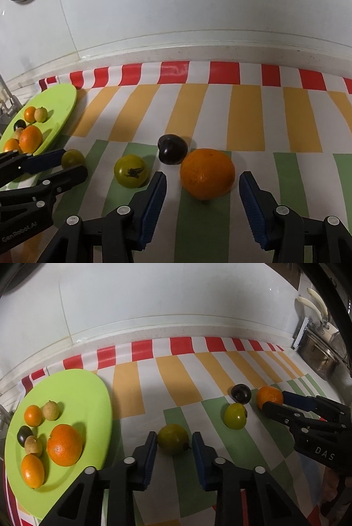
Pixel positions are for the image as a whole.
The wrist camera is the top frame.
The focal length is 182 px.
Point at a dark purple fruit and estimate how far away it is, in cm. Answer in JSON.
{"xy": [171, 152], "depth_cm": 14.6}
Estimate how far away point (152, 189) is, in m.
0.09
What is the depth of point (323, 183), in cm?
12.9
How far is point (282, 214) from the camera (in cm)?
7.1
